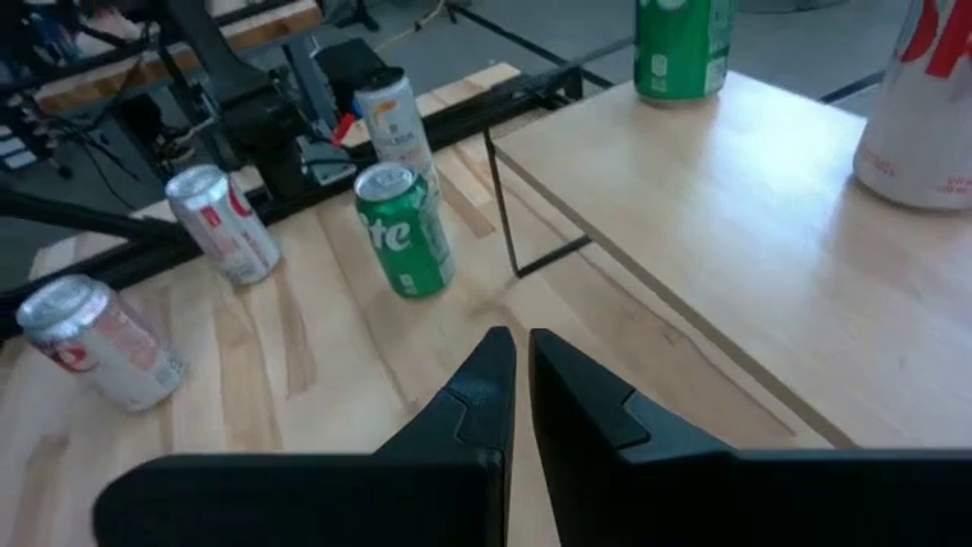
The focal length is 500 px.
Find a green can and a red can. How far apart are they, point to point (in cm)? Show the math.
Green can: pixel (684, 28), depth: about 31.7 cm
Red can: pixel (214, 211), depth: about 47.6 cm
Offset across the image: about 40.3 cm
Depth offset = 47.6 - 31.7 = 15.9 cm
Straight-line distance = sqrt(offset across the image^2 + depth offset^2) = sqrt(40.3^2 + 15.9^2) = 43.3 cm
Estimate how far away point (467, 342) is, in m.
0.430
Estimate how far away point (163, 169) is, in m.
1.503
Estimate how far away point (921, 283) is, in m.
0.218
